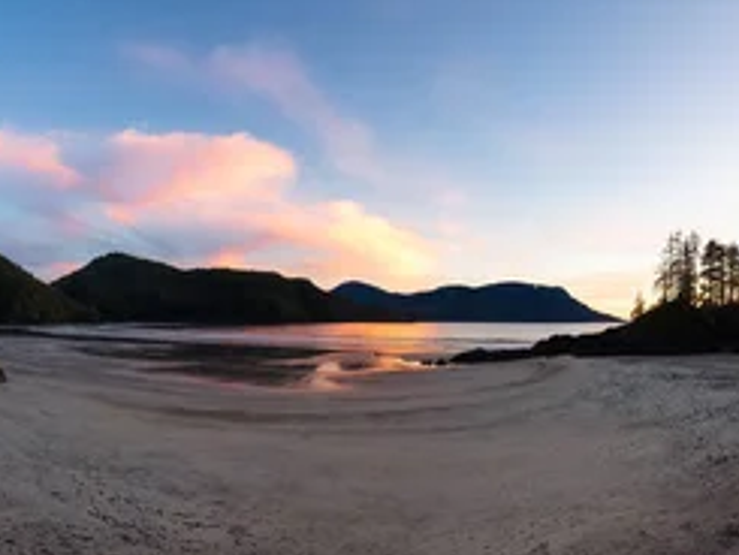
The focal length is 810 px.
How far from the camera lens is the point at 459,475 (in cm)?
1620

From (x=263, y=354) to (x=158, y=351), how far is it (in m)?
7.06

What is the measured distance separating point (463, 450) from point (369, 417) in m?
5.49

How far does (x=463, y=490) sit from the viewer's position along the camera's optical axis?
15.0m

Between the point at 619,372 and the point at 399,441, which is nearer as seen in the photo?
the point at 399,441

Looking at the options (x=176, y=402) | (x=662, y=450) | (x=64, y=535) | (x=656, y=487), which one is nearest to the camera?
(x=64, y=535)

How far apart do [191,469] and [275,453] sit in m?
2.36

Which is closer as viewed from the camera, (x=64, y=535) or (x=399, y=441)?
(x=64, y=535)

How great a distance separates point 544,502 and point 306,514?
3.99 meters

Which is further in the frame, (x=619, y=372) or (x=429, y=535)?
(x=619, y=372)

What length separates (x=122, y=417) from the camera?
20.1 metres

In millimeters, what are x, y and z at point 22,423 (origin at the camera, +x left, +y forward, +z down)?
(7232, 16658, 3043)

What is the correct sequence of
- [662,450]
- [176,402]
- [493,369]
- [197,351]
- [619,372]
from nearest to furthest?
[662,450], [176,402], [619,372], [493,369], [197,351]

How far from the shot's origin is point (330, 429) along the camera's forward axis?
21139 millimetres

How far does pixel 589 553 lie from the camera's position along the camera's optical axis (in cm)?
1089

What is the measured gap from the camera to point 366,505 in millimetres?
14095

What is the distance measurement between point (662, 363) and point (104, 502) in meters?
30.8

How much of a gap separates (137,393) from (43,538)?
595 inches

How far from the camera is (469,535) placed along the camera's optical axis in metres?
12.4

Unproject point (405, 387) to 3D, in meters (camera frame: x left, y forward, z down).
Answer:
(-1.43, 32.65, 4.44)

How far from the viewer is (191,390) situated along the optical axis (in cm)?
2808

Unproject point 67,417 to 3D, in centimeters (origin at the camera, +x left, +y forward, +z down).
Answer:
(696, 1846, 323)

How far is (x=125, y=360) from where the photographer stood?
41660 millimetres
